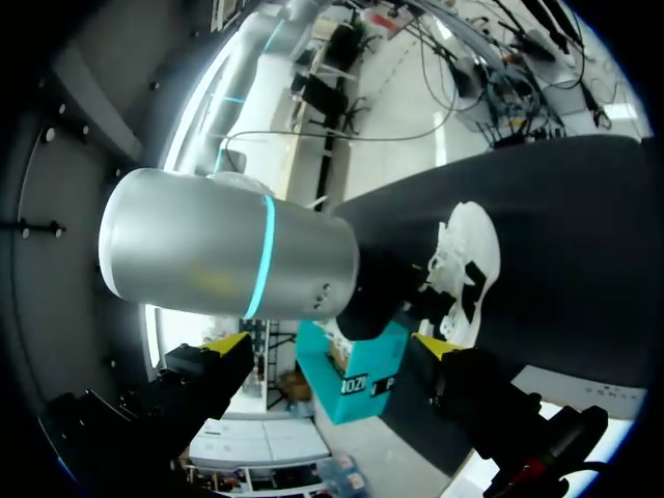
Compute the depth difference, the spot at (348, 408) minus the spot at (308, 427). Approx. -207 centimetres
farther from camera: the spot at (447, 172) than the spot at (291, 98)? No
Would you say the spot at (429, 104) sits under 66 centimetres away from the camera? No
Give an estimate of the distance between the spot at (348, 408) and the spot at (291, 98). Approx. 420 centimetres
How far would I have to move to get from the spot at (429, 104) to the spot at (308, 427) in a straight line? Approx. 422 centimetres
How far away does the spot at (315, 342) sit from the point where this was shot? Approx. 83 centimetres
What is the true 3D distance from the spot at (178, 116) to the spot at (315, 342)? Approx. 348 centimetres
